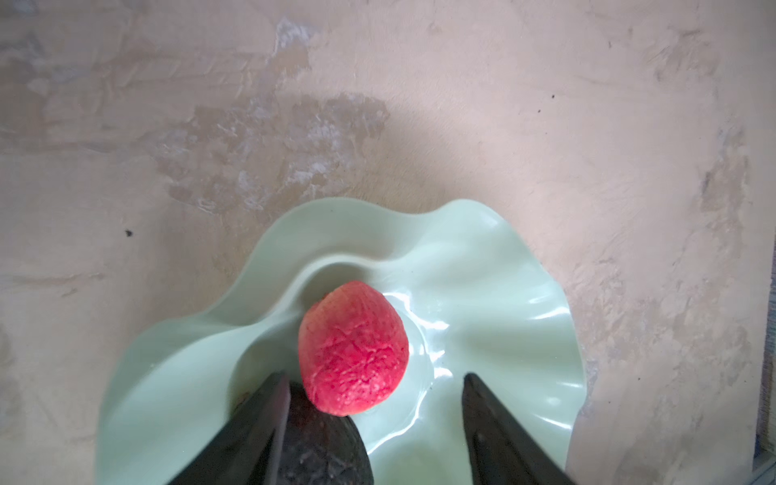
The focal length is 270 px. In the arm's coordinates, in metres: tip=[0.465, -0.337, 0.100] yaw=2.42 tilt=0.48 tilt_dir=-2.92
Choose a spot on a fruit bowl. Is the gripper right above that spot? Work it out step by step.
Fruit bowl: pixel (481, 305)
Spot straight below the gripper: (355, 357)
Error right in the image ≈ 0.082 m
Error up in the image ≈ 0.007 m
Image right, in the arm's axes = (cos(yaw), sin(yaw)) = (cos(2.42), sin(2.42)) = (-0.751, 0.661)
Image up, in the arm's axes = (-sin(yaw), cos(yaw)) = (-0.661, -0.751)
Move = error right · image right + error up · image up = 0.082 · (-0.751, 0.661) + 0.007 · (-0.661, -0.751) = (-0.066, 0.049) m
New position = tip + move = (0.465, -0.337) + (-0.066, 0.049) = (0.399, -0.288) m
Length of the move = √((-0.066)² + 0.049²) = 0.082 m
Lined up (within 0.02 m)? 0.082 ≥ 0.02, so no
